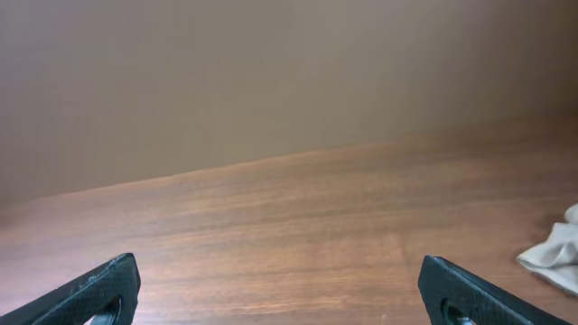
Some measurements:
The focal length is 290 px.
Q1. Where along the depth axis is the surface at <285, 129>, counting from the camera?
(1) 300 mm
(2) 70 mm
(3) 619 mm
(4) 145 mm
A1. (3)

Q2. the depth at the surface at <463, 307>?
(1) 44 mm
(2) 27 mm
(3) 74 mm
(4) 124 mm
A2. (3)

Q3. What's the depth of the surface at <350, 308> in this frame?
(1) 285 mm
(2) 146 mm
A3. (1)

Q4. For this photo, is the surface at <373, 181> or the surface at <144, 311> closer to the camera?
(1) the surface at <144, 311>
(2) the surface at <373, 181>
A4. (1)

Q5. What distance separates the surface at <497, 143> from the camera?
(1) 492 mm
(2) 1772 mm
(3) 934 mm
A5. (1)

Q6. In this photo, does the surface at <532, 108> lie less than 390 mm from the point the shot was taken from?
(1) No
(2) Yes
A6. (1)

